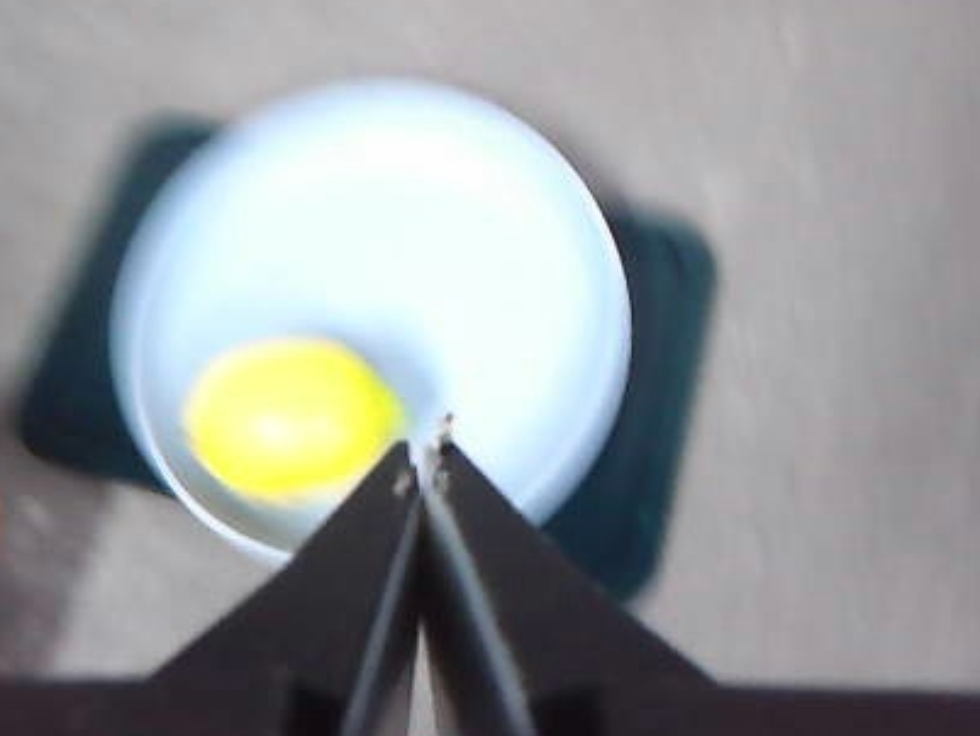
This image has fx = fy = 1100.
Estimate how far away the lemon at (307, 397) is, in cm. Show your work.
Real span ≈ 6.5 cm
Edge pixels: (224, 481), (353, 352)
Apparent span = sqrt((353 - 224)^2 + (481 - 352)^2) = 182 px
Distance = focal length * real span / apparent span = 1100 * 6.5 / 182 = 39.3 cm
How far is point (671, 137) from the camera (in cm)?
47.0
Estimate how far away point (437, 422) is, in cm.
42.5
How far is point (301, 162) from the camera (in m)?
0.465
